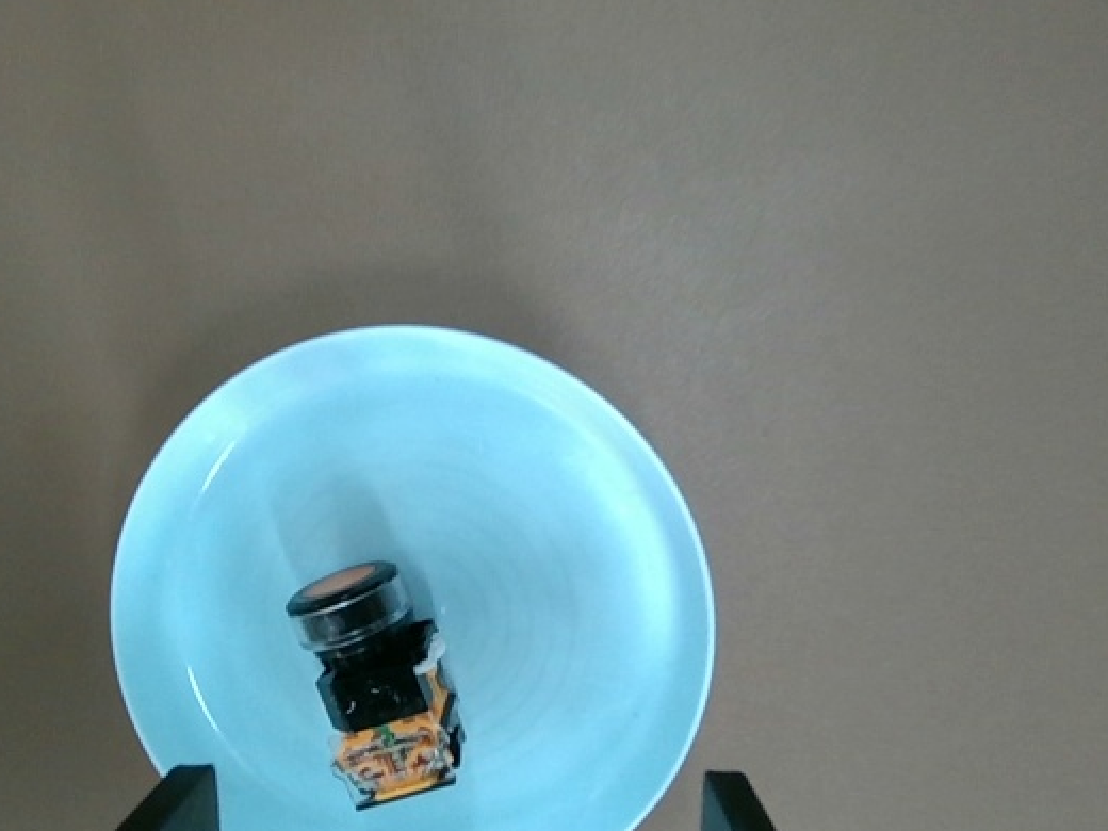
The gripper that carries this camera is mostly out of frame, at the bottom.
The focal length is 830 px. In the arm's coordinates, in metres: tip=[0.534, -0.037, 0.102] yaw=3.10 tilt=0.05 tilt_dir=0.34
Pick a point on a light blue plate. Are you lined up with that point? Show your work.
Light blue plate: pixel (435, 450)
Spot straight below the gripper: (501, 632)
Error right in the picture ≈ -0.019 m
Error up in the picture ≈ 0.059 m
Picture right, in the arm's axes = (cos(yaw), sin(yaw)) = (cos(3.10), sin(3.10)) = (-0.999, 0.042)
Picture up, in the arm's axes = (-sin(yaw), cos(yaw)) = (-0.042, -0.999)
Move = error right × picture right + error up × picture up = -0.019 × (-0.999, 0.042) + 0.059 × (-0.042, -0.999) = (0.017, -0.060) m
New position = tip + move = (0.534, -0.037) + (0.017, -0.060) = (0.551, -0.097) m
Distance to move = √(0.017² + (-0.060)²) = 0.062 m
Lined up (within 0.02 m)? 0.062 ≥ 0.02, so no
